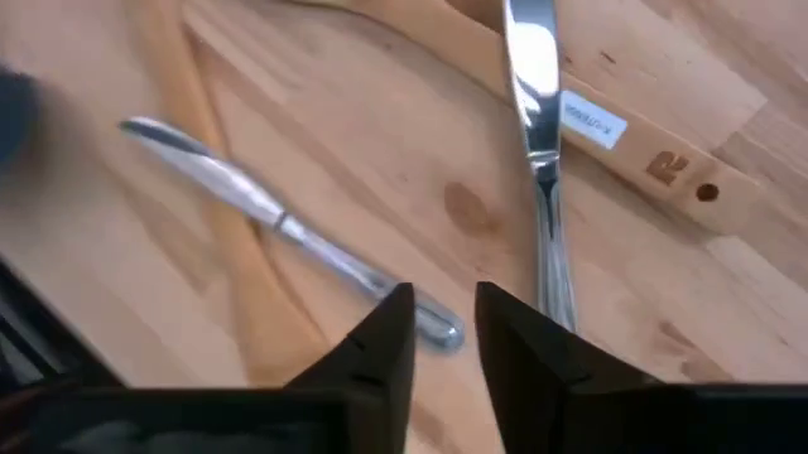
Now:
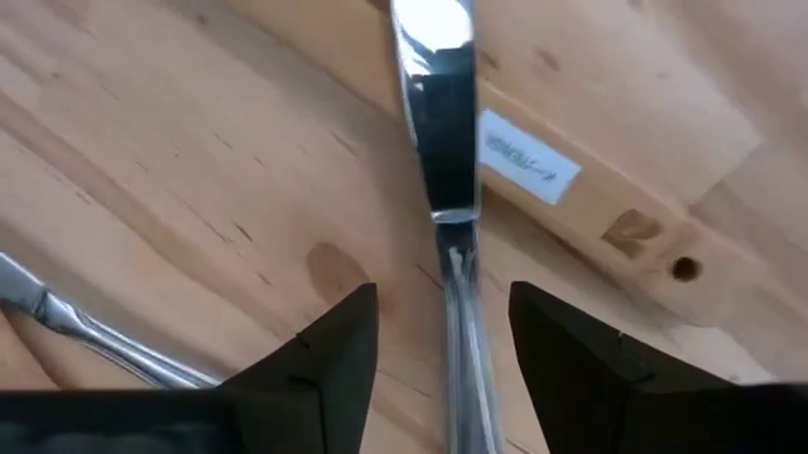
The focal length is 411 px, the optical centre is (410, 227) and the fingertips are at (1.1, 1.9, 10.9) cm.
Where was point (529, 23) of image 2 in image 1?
[593, 34]
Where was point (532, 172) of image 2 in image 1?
[595, 128]
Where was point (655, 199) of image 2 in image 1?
[683, 143]
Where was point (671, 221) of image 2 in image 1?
[694, 157]
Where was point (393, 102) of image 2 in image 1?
[505, 91]
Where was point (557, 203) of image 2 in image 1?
[612, 148]
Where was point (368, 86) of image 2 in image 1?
[491, 83]
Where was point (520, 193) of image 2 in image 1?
[587, 142]
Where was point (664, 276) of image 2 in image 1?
[692, 198]
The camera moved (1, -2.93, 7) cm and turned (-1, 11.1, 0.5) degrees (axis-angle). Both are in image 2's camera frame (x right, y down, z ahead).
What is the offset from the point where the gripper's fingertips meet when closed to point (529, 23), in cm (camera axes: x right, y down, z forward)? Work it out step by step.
Match in image 1: (593, 34)
Lens distortion: small
Without the rotation = (593, 34) rotated by (1, -11.1, -0.5) degrees = (504, 36)
Disparity in x = 504 - 529 = -25 px
Pixels from centre = 504 - 410 = 94 px
Depth = (focal length * move right - pixels from centre * move ahead) / disparity = (411 * 1 - 94 * 7) / (-25) = (411 - 658) / (-25) = -247 / (-25) = 9.9 cm
Right of the camera = (x - centre x) * depth / focal length = (529 - 410) * 9.9 / 411 = 2.9 cm
Down from the camera = (y - centre y) * depth / focal length = (23 - 227) * 9.9 / 411 = -4.9 cm
Offset = (right, down, depth) - fingertips = (2.9, -4.9, 9.9) - (1.1, 1.9, 10.9) = (1.8, -6.8, -1.0) cm
Is that point where the fingertips would close? no
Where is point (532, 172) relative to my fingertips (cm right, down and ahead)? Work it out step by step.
Match in image 1: (595, 128)
Lens distortion: small
Without the rotation = (595, 128) rotated by (1, -11.1, -0.5) degrees = (506, 126)
Disparity in y = 126 - 172 = -46 px
Pixels from centre = 126 - 227 = -101 px
Depth = (focal length * move down - pixels from centre * move ahead) / disparity = (411 * (-2.93) - (-101) * 7) / (-46) = (-1204.23 - (-707)) / (-46) = -497.23 / (-46) = 10.8 cm
Right of the camera = (x - centre x) * depth / focal length = (532 - 410) * 10.8 / 411 = 3.2 cm
Down from the camera = (y - centre y) * depth / focal length = (172 - 227) * 10.8 / 411 = -1.4 cm
Offset = (right, down, depth) - fingertips = (3.2, -1.4, 10.8) - (1.1, 1.9, 10.9) = (2.1, -3.3, -0.1) cm
Is that point where the fingertips would close? no
